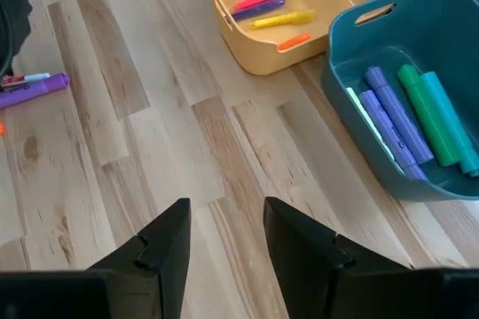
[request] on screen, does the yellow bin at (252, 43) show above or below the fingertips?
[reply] above
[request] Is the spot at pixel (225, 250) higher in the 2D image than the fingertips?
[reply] nope
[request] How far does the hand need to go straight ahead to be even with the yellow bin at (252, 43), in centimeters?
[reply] 21.5 centimeters
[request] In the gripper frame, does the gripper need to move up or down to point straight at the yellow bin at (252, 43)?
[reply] up
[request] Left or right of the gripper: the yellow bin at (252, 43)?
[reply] right
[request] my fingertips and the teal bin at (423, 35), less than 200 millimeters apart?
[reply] nope
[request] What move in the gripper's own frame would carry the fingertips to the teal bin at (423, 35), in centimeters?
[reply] 24.2 centimeters to the right; 7.5 centimeters up; 26.0 centimeters forward
